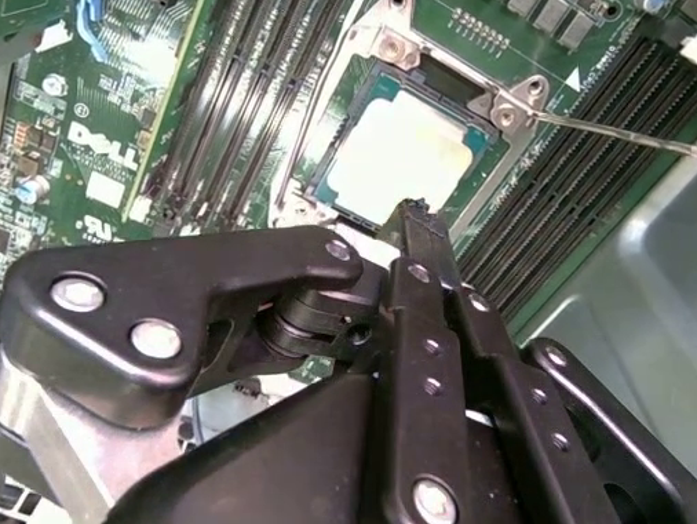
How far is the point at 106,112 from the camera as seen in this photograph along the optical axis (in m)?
0.202

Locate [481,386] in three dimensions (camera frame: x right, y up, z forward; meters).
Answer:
(0.025, -0.024, 0.103)

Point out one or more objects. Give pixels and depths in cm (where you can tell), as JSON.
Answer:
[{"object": "thin wire lever", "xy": [621, 133]}, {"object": "cpu", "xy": [398, 155], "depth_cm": 19.6}]

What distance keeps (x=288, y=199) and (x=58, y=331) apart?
0.150 meters

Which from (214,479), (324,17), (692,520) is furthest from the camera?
(324,17)

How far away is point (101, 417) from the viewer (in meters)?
0.071

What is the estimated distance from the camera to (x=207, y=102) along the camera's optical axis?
0.194m

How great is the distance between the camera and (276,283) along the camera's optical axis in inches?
3.91

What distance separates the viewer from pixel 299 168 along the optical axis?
0.207 meters

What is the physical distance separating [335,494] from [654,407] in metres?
0.140

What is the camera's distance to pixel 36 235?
23.2 cm

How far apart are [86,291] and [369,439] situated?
0.043 m

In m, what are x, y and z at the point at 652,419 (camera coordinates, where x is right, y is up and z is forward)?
(0.094, -0.049, 0.164)

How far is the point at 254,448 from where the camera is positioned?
0.067 meters

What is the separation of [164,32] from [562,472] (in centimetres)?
17.9

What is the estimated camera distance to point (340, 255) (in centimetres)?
11.6

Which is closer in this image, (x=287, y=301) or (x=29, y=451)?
(x=29, y=451)
